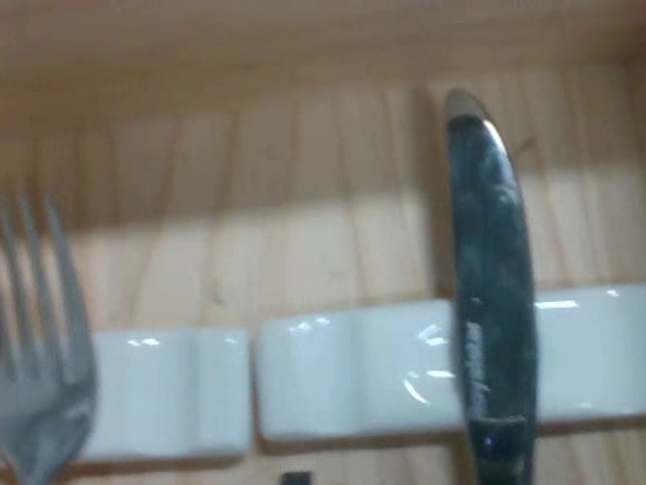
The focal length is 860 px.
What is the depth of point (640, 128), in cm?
22.6
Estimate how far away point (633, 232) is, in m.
0.221
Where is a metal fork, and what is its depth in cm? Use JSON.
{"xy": [37, 388], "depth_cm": 21.3}
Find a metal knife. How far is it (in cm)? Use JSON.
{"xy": [492, 359], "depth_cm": 20.7}
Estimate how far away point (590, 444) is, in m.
0.215
